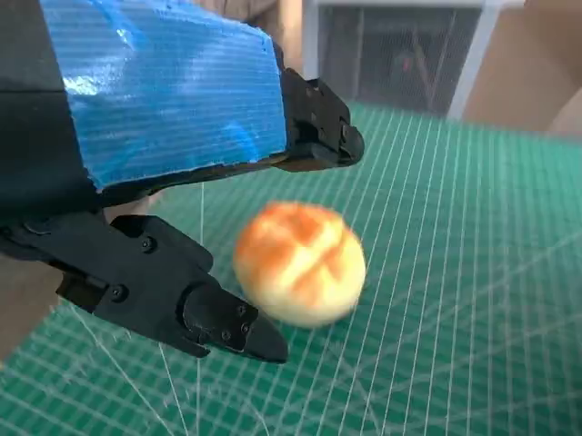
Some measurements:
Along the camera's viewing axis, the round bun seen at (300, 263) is 19.3 cm out.
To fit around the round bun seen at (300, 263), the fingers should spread 7.8 cm.
